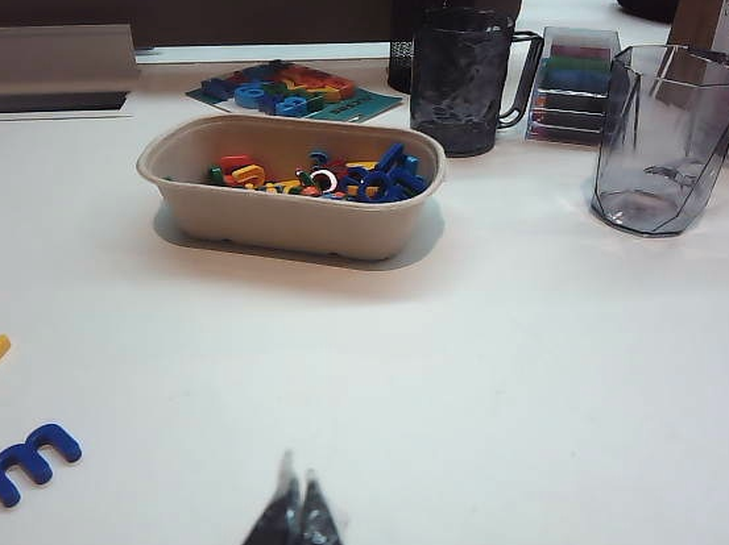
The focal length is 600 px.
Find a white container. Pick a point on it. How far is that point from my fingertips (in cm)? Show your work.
Where the fingertips would meet: at (299, 490), depth: about 9.6 cm
White container: at (244, 216), depth: about 34.9 cm
Ahead = object depth - fingertip depth = 34.9 - 9.6 = 25.3 cm
Right of the fingertips: about -5.6 cm
Down from the fingertips: about -6.1 cm
Total distance = sqrt(ahead^2 + right^2 + down^2) = sqrt(25.3^2 + (-5.6)^2 + (-6.1)^2) = 26.6 cm
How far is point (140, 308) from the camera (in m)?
0.328
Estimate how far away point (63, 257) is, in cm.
36.8
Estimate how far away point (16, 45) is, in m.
0.605
